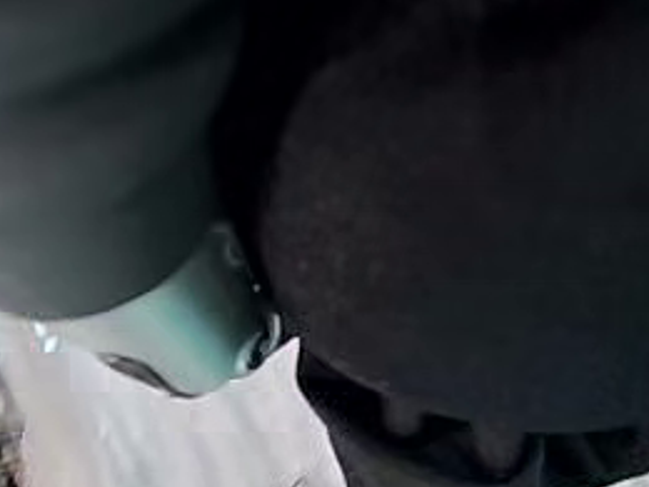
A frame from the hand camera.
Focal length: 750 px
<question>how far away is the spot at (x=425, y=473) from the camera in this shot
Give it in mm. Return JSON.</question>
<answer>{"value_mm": 112}</answer>
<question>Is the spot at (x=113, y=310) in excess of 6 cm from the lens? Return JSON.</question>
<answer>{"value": true}</answer>
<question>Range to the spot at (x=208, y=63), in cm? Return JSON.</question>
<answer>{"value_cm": 6.9}</answer>
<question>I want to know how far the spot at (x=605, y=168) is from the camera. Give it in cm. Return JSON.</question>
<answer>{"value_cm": 7.4}</answer>
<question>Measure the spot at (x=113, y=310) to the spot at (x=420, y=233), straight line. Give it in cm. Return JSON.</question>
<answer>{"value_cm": 3.5}</answer>
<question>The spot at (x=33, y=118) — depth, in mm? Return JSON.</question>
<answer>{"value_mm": 65}</answer>
